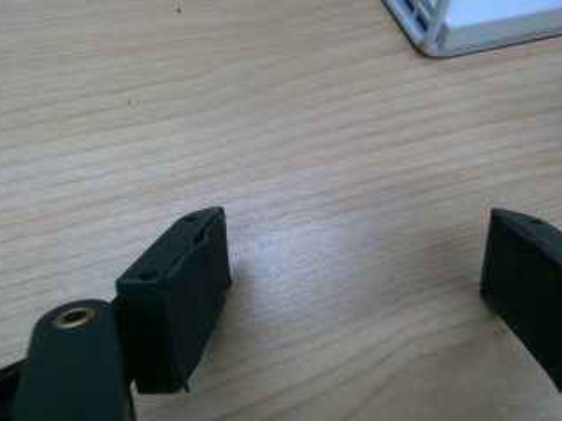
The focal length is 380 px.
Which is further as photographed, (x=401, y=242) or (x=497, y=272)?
(x=401, y=242)

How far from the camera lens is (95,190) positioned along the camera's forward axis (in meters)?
0.127

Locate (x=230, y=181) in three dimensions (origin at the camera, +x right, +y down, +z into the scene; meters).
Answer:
(-0.016, -0.009, 0.125)

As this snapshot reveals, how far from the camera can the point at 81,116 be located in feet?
0.472

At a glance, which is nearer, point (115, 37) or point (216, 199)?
point (216, 199)

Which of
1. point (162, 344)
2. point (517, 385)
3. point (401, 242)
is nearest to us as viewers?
point (162, 344)

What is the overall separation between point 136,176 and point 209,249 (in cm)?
6.0

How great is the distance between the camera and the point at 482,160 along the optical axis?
121mm

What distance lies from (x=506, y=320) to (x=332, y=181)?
6.3cm

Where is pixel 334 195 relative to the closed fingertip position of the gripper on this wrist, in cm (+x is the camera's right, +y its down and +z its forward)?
(-0.4, -1.2, 0.7)

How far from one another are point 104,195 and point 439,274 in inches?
4.14

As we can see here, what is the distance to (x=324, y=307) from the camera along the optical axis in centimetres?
10.2

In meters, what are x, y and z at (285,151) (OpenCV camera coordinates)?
(0.002, -0.020, 0.129)

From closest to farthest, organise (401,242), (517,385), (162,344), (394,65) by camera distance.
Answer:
(162,344), (517,385), (401,242), (394,65)

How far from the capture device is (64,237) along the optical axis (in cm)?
11.9

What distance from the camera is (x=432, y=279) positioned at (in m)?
0.103

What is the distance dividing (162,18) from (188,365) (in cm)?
15.3

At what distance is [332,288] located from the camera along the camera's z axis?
0.104 m

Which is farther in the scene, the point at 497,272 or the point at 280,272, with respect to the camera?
the point at 280,272

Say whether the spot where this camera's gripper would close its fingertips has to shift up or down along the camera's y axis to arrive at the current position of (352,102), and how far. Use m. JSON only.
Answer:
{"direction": "up", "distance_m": 0.047}

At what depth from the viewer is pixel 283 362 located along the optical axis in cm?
9.6

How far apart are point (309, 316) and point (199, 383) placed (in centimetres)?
3.2

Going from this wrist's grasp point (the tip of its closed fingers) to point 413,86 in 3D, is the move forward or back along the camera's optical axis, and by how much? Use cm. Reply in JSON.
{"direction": "forward", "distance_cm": 2.7}

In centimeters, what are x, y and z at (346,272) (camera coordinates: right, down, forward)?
(1.9, 1.8, 10.6)

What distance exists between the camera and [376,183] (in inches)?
4.72

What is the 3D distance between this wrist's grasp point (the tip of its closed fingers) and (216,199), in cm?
4.3

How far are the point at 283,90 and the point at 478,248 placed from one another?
0.088 metres
